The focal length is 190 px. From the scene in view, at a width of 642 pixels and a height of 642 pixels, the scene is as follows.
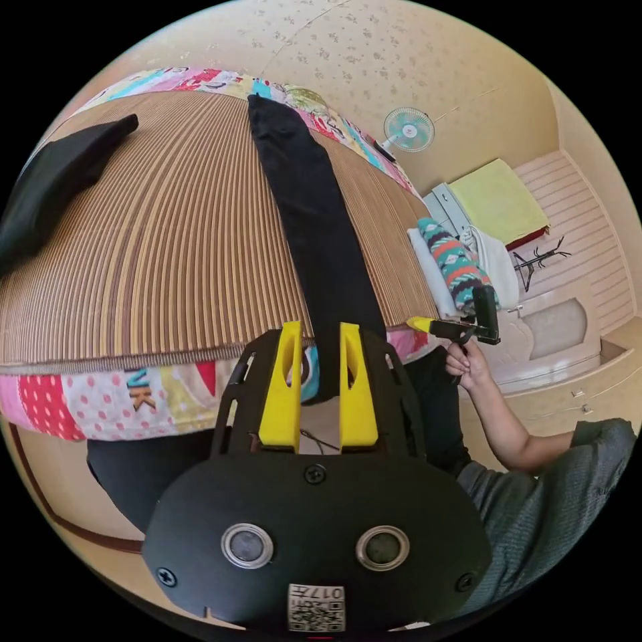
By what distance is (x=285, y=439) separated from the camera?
0.199 feet

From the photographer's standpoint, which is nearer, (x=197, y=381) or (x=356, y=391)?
(x=356, y=391)

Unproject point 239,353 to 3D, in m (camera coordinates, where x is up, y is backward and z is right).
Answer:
(-0.030, -0.206, -0.098)

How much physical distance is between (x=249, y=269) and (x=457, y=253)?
0.70m

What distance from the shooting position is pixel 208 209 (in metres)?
0.22

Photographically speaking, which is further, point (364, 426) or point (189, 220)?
point (189, 220)

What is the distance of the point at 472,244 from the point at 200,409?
3.708 ft

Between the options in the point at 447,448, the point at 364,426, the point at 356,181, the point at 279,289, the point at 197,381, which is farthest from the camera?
the point at 356,181

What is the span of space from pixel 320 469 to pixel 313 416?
1.10m

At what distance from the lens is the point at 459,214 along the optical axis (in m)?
1.65

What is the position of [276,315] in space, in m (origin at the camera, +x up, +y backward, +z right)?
(0.016, -0.247, -0.063)

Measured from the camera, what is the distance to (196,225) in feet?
0.67

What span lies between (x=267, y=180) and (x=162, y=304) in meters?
0.32

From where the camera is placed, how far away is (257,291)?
0.24 m

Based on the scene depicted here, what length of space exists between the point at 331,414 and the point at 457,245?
1105 mm

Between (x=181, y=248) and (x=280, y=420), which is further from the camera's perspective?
(x=181, y=248)

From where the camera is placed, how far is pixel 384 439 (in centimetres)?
6.1

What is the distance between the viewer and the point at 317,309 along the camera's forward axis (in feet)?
0.91

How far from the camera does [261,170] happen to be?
308mm

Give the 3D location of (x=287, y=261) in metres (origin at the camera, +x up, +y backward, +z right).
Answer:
(0.105, -0.288, -0.057)

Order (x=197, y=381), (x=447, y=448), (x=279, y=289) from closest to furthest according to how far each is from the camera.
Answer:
(x=197, y=381)
(x=279, y=289)
(x=447, y=448)

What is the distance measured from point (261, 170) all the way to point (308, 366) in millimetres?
409

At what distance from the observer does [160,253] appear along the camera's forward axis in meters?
0.17
